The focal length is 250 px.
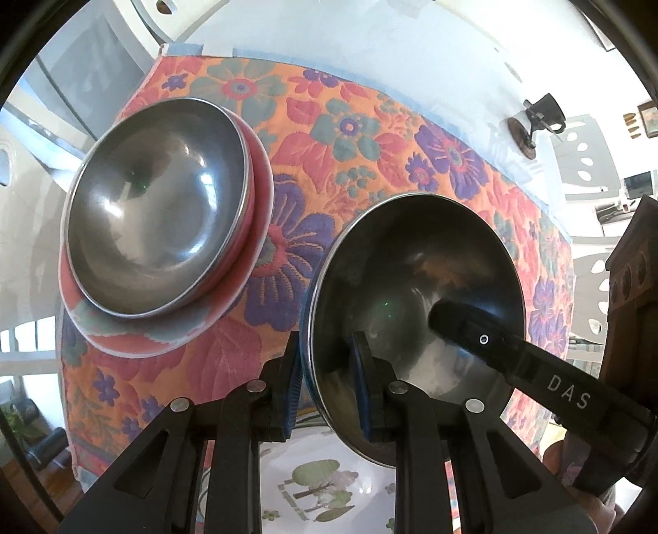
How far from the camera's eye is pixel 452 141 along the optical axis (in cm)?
24.3

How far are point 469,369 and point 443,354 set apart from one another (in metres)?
0.021

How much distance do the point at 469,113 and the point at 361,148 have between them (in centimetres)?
23.0

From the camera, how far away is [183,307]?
0.340 feet

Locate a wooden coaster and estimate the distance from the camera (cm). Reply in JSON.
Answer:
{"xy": [521, 138], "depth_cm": 31.0}

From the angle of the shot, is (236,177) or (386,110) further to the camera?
(386,110)

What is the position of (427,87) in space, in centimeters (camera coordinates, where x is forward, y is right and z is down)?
(25.1, 13.5, -25.1)

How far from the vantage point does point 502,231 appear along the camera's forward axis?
9.85 inches

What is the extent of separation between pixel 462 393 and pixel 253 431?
128mm

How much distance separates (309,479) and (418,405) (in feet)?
0.499

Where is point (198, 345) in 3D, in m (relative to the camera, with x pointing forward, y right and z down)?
(0.157, -0.090, 0.050)

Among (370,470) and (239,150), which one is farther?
(370,470)

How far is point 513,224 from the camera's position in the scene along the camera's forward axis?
0.853ft

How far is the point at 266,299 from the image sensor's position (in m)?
0.172

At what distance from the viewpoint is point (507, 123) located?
30.7 centimetres

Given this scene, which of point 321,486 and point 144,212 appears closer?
point 144,212

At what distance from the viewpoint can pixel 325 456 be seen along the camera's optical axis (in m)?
0.155

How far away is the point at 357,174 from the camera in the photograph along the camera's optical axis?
0.199 m

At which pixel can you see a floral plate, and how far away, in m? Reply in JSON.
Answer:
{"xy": [136, 341], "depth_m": 0.088}

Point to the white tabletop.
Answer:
(370,49)
